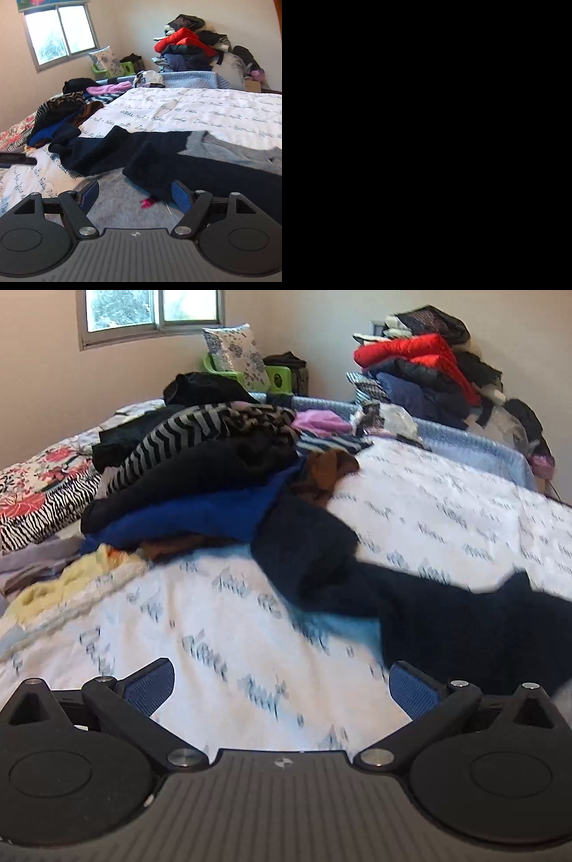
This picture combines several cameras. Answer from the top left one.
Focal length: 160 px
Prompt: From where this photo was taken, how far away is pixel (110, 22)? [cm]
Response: 229.8

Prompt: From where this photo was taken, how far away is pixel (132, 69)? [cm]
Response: 228.8

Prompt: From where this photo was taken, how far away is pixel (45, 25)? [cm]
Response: 151.7

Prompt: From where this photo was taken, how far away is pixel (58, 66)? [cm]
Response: 183.7

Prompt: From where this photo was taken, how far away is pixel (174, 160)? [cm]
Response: 26.9

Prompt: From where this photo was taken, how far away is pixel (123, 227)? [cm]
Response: 19.9

